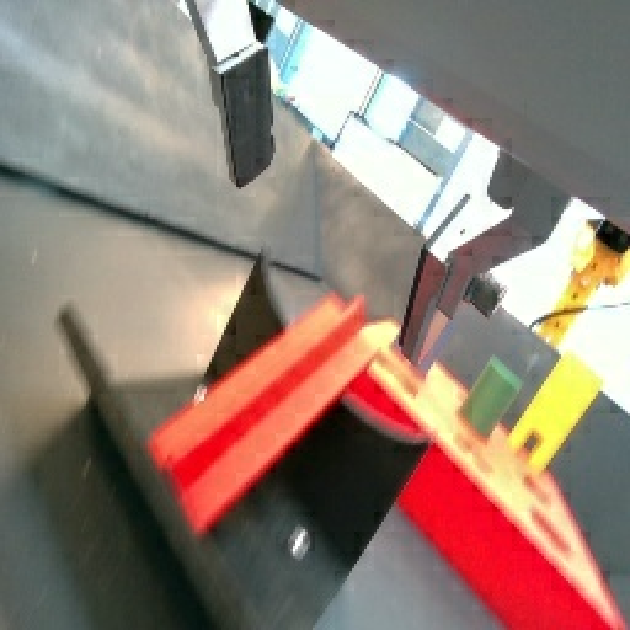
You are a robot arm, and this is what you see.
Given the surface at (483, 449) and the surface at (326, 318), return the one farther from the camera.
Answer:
the surface at (483, 449)
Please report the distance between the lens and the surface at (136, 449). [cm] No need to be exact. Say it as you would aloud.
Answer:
twelve centimetres
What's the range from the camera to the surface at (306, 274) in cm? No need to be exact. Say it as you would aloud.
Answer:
sixty-two centimetres
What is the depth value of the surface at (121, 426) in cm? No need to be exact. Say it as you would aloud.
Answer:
twelve centimetres
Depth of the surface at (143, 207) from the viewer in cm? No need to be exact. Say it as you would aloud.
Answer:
thirty-five centimetres
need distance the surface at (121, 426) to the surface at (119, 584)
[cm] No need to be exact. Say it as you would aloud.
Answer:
four centimetres
